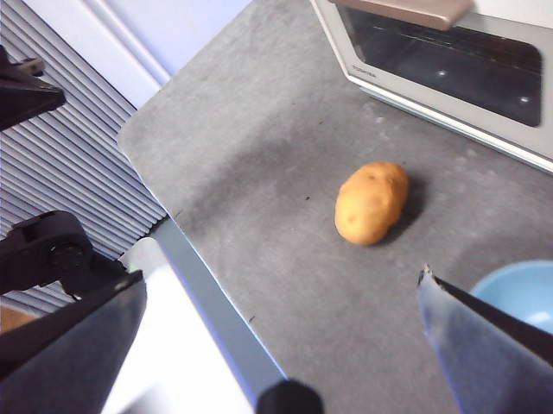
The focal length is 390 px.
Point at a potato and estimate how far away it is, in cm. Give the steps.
Position in the image: (371, 203)
Edges: (356, 243), (384, 161)
Size in pixels = √((384 − 356)² + (243 − 161)²) = 87 px
Real size ≈ 8.9 cm
Distance = focal length × real size ÷ size in pixels = 390 × 8.9 ÷ 87 = 39.9 cm
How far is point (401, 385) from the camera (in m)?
0.336
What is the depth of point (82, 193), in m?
1.505
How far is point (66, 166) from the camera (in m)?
1.421
